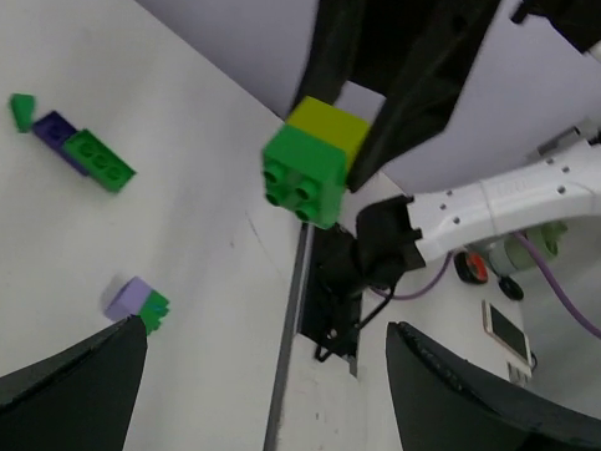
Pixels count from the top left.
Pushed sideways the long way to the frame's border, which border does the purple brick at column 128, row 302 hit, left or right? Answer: right
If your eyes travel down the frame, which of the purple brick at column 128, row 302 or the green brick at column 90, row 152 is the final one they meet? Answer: the purple brick
